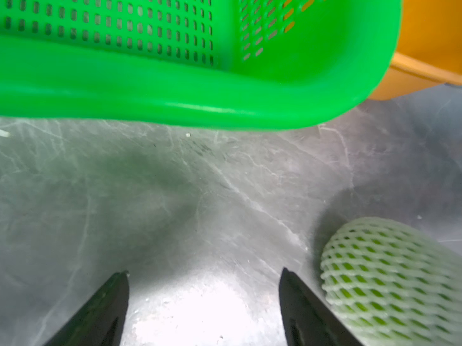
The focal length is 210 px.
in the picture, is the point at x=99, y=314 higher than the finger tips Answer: no
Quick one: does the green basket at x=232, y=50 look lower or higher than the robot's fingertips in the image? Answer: higher
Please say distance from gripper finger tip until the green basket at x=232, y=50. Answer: around 14.7 cm
